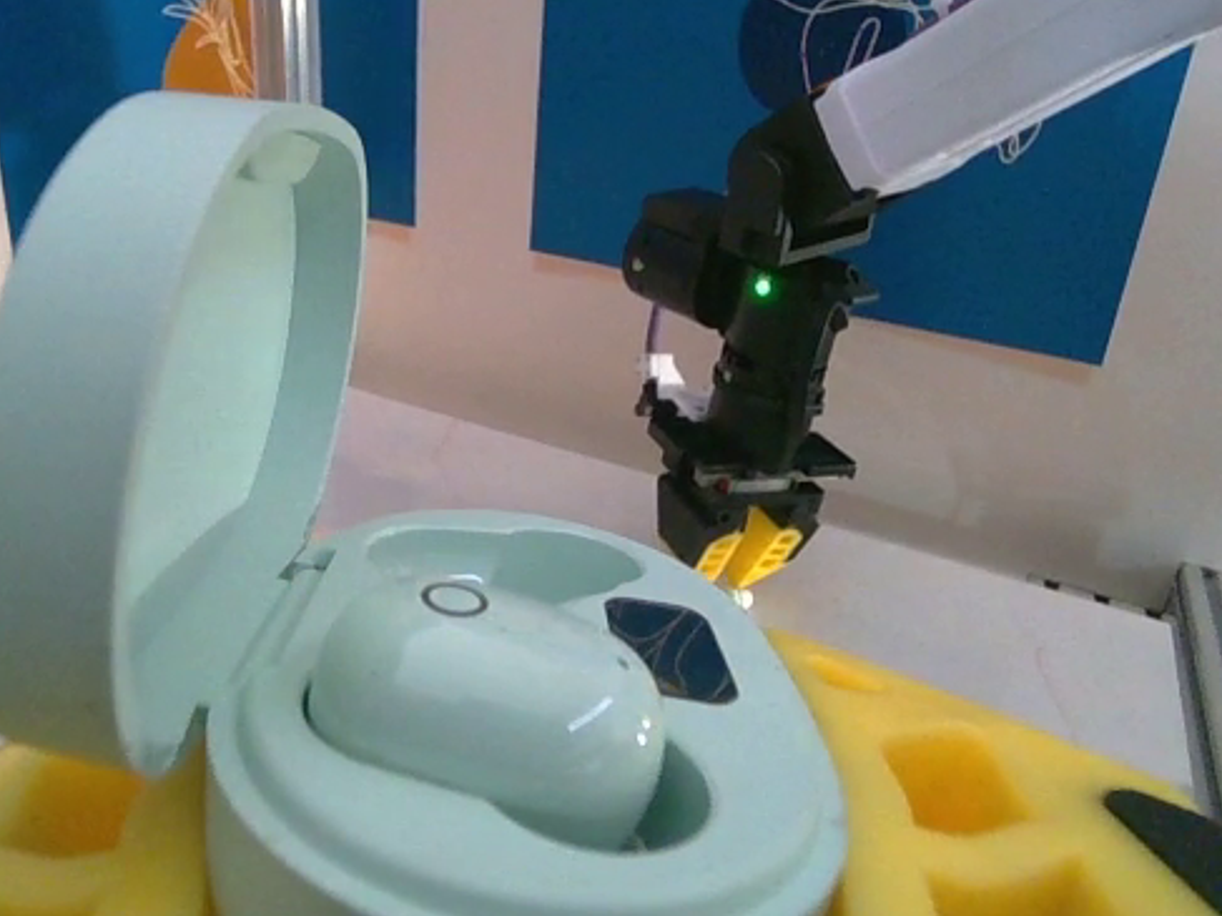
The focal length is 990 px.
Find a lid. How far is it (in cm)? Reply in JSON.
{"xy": [164, 277], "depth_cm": 7.0}
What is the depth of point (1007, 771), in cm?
7.6
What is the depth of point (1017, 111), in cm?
39.3
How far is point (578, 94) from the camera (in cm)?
75.0
